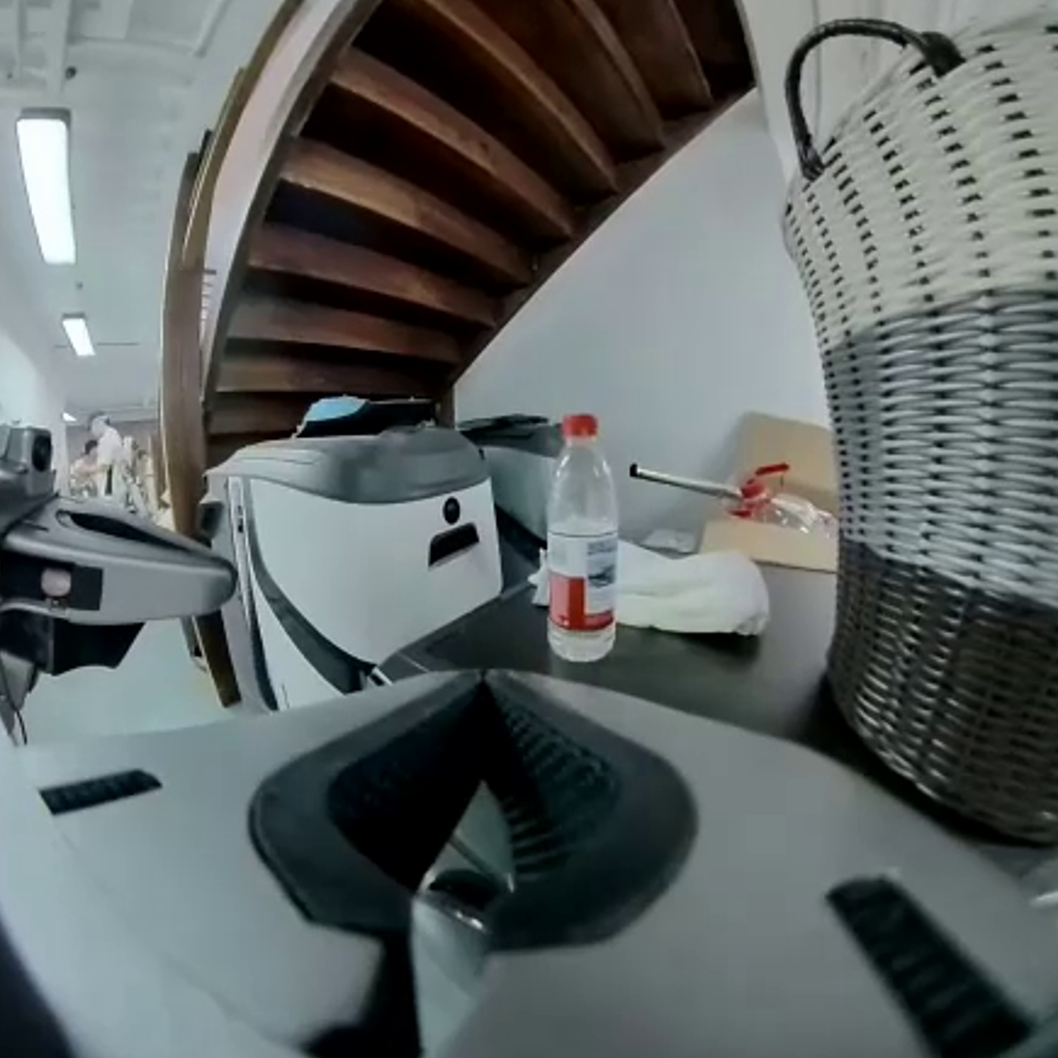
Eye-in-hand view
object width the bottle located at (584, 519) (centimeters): 6
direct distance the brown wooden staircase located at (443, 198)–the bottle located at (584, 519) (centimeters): 135
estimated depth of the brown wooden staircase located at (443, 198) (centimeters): 109
